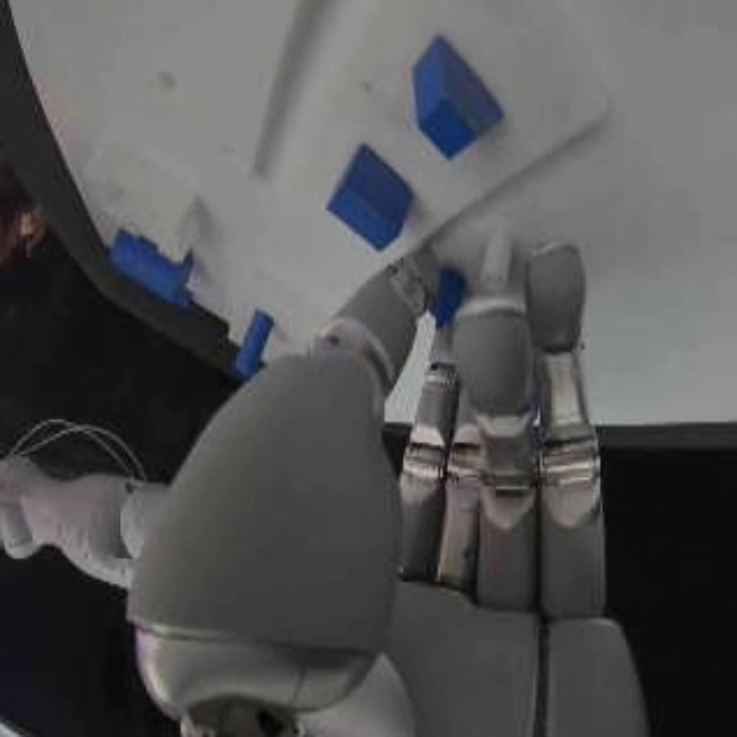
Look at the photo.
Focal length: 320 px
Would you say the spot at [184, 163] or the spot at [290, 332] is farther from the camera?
The spot at [290, 332].
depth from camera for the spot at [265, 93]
About 8.4 cm.
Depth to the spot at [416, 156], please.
About 8.5 cm.
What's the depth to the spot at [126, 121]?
About 10.8 cm.
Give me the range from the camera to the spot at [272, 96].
About 8.4 cm.
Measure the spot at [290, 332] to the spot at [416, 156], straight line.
About 16.2 cm.
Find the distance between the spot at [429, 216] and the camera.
About 10.1 cm.
